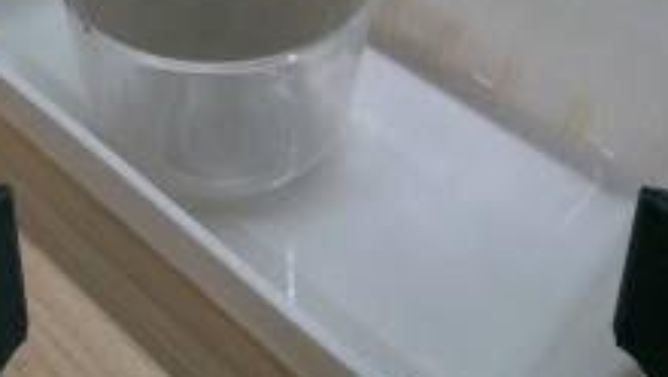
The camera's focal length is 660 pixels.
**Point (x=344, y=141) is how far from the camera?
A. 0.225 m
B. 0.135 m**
A. 0.225 m

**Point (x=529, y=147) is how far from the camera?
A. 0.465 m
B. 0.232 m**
B. 0.232 m

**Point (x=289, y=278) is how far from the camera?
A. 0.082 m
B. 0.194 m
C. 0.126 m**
B. 0.194 m

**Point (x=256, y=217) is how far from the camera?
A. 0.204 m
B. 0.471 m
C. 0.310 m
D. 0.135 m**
A. 0.204 m

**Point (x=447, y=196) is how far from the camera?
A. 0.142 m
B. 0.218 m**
B. 0.218 m

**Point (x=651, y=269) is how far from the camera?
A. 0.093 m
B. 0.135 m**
A. 0.093 m

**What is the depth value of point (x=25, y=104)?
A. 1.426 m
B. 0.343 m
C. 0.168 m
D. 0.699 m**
C. 0.168 m

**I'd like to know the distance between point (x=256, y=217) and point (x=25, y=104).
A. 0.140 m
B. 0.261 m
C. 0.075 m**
C. 0.075 m

